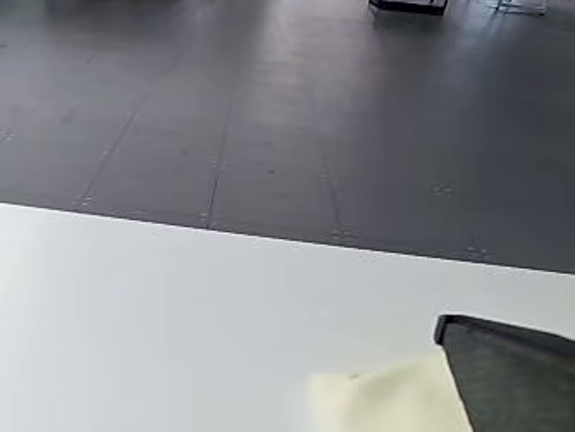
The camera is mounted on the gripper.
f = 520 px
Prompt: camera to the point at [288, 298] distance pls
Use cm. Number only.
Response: 37.8

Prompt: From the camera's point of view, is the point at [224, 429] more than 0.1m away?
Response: yes

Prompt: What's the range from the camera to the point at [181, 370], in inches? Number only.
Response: 11.6

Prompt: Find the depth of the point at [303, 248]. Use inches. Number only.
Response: 17.6

